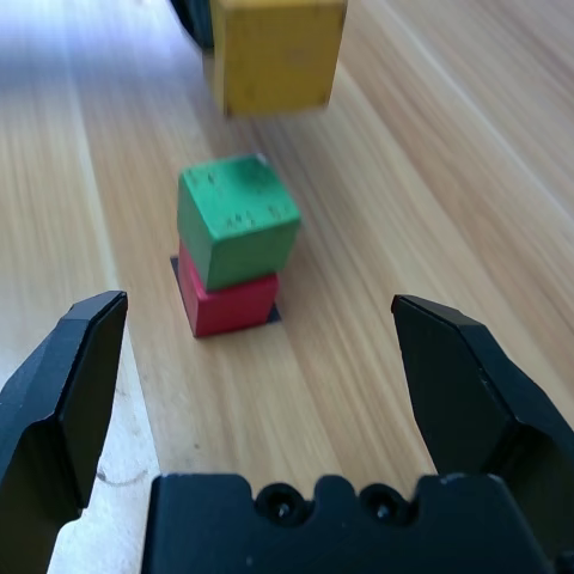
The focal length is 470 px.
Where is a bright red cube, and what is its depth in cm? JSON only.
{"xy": [230, 306], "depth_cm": 22.8}
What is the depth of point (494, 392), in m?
0.09
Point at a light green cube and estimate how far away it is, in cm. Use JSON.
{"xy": [237, 223], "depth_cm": 18.9}
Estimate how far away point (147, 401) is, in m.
0.23
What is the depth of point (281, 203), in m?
0.20
